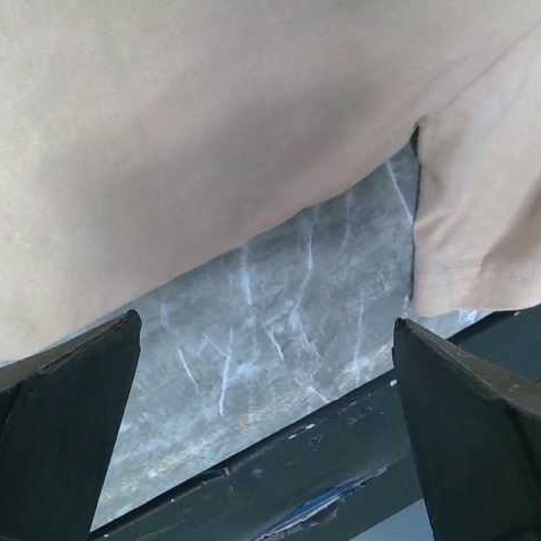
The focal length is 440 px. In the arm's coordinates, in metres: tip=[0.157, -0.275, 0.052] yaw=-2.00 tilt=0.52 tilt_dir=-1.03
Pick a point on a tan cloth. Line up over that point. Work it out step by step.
Tan cloth: at (112, 141)
Going straight down, the gripper lands at: (237, 272)
Error right in the image ~ -0.042 m
Error up in the image ~ 0.056 m
Image right, in the arm's axes = (cos(yaw), sin(yaw)) = (cos(-2.00), sin(-2.00)) = (-0.416, -0.909)
Image up, in the arm's axes = (-sin(yaw), cos(yaw)) = (0.909, -0.416)
Move = error right * image right + error up * image up = -0.042 * (-0.416, -0.909) + 0.056 * (0.909, -0.416) = (0.068, 0.015) m
Goal = tip + move = (0.157, -0.275) + (0.068, 0.015) = (0.225, -0.260) m
Length of the move = sqrt(0.068**2 + 0.015**2) = 0.070 m
Lined up before the move (within 0.02 m)? 0.070 >= 0.02, so no
